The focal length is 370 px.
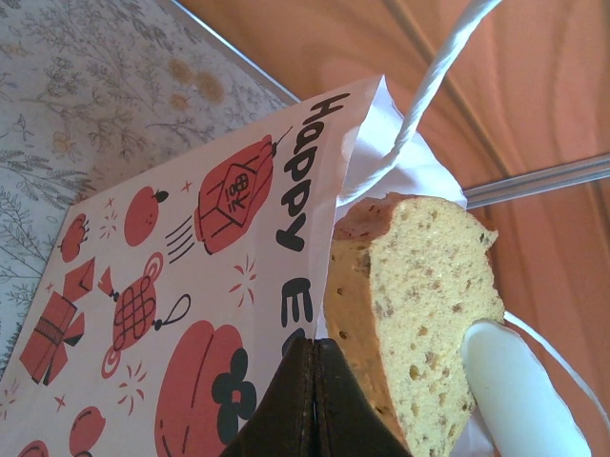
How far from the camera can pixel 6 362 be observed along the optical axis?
0.245 m

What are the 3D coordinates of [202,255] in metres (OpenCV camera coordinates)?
(-0.039, 0.011, 0.141)

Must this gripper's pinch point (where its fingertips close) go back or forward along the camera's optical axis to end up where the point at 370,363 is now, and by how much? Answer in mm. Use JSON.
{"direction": "forward", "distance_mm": 28}

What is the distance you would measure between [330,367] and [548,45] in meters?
0.598

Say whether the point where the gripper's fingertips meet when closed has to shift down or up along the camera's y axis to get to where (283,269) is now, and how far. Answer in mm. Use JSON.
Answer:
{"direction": "up", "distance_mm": 21}

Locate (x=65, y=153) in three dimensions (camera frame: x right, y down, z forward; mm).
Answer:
(-195, -60, 298)

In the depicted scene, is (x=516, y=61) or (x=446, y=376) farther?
(x=516, y=61)

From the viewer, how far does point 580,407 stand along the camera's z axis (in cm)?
63.4

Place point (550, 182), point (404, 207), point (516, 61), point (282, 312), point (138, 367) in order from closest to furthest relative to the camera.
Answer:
1. point (282, 312)
2. point (404, 207)
3. point (138, 367)
4. point (516, 61)
5. point (550, 182)

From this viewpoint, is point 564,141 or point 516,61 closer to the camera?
point 516,61

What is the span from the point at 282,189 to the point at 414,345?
7.1cm

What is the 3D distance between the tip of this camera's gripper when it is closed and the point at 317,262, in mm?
24

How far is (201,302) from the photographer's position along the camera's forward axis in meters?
0.132

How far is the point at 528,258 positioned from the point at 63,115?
0.813m

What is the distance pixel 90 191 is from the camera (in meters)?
0.308

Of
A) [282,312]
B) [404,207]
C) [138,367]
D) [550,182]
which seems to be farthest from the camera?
[550,182]

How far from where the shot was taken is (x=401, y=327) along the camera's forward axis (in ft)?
0.414

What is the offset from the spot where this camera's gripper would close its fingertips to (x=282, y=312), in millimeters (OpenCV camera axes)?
(-8, -9, 9)

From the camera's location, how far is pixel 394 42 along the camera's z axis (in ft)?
1.655

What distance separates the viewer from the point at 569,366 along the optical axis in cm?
64.2

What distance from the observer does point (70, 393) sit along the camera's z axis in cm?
17.8

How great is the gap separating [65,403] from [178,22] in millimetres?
401

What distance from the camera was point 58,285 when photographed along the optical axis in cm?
23.8

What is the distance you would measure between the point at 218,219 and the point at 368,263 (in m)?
0.060

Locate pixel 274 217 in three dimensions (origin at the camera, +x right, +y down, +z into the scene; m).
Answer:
(-0.010, -0.003, 0.120)

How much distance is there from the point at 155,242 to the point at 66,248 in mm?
129
